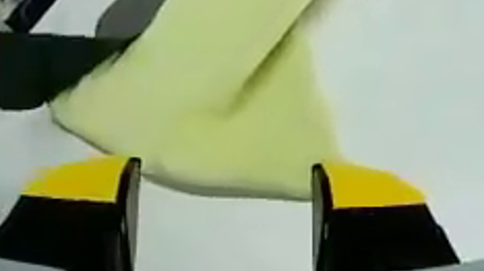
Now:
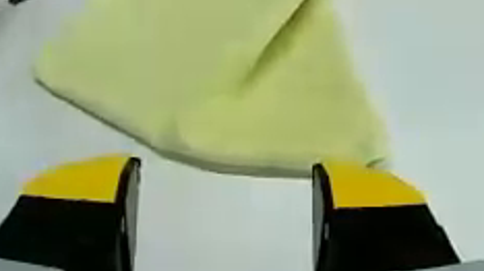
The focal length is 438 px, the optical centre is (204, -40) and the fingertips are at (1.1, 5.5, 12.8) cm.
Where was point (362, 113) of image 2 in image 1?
[329, 142]
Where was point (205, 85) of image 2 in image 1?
[192, 115]
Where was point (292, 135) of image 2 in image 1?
[268, 161]
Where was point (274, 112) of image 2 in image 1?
[252, 140]
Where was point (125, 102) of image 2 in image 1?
[124, 134]
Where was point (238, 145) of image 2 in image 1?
[220, 171]
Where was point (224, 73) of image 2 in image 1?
[209, 104]
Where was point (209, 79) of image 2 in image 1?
[196, 109]
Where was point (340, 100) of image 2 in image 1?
[310, 130]
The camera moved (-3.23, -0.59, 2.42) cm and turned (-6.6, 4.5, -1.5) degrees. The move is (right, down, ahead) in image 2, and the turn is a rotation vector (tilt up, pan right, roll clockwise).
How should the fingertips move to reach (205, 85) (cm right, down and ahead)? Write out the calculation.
Match in image 1: (192, 115)
Lens distortion: small
Without the rotation = (192, 115) rotated by (6.6, -4.5, 1.5) degrees = (155, 60)
Disparity in x = 155 - 205 = -50 px
Pixels from centre = 155 - 204 = -49 px
Depth = (focal length · move right - pixels from centre · move ahead) / disparity = (438 · (-3.23) - (-49) · 2.42) / (-50) = (-1414.74 - (-118.58)) / (-50) = -1296.16 / (-50) = 25.9 cm
Right of the camera ≈ 0.1 cm
Down from the camera ≈ 7.6 cm
From the fingertips = (right, down, depth) - fingertips = (0.1, 7.6, 25.9) - (1.1, 5.5, 12.8) = (-1.0, 2.1, 13.1) cm
Between the fingers? no
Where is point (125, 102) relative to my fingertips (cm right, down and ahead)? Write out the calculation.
Match in image 1: (124, 134)
Lens distortion: significant, but it mostly cancels in the depth
Without the rotation = (124, 134) rotated by (6.6, -4.5, 1.5) degrees = (88, 78)
Disparity in x = 88 - 125 = -37 px
Pixels from centre = 88 - 204 = -116 px
Depth = (focal length · move right - pixels from centre · move ahead) / disparity = (438 · (-3.23) - (-116) · 2.42) / (-37) = (-1414.74 - (-280.72)) / (-37) = -1134.02 / (-37) = 30.6 cm
Right of the camera ≈ -5.8 cm
Down from the camera ≈ 10.4 cm
From the fingertips = (right, down, depth) - fingertips = (-5.8, 10.4, 30.6) - (1.1, 5.5, 12.8) = (-6.9, 4.9, 17.8) cm
Between the fingers? no
